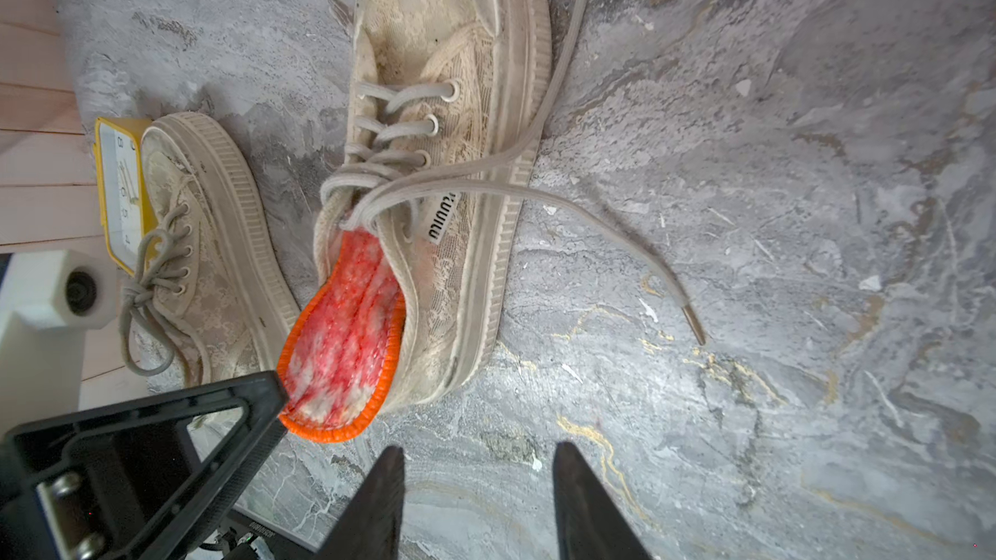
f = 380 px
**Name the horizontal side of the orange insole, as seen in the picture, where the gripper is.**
Right.

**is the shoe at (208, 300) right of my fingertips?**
No.

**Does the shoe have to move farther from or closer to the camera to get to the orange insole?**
Closer.

